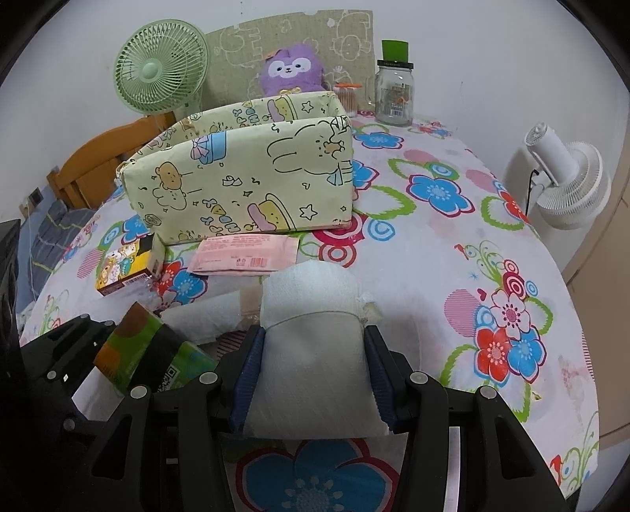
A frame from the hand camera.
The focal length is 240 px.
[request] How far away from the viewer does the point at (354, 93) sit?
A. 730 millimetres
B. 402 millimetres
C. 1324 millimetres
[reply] B. 402 millimetres
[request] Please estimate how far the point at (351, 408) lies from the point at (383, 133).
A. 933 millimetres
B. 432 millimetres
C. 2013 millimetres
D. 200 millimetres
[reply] B. 432 millimetres
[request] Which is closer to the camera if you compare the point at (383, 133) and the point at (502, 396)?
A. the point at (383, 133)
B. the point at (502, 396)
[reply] B. the point at (502, 396)
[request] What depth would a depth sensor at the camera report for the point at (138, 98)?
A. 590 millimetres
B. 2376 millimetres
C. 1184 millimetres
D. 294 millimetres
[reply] D. 294 millimetres
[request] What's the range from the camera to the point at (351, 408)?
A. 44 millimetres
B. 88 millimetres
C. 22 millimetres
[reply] B. 88 millimetres
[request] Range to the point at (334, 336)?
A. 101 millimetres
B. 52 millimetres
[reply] A. 101 millimetres
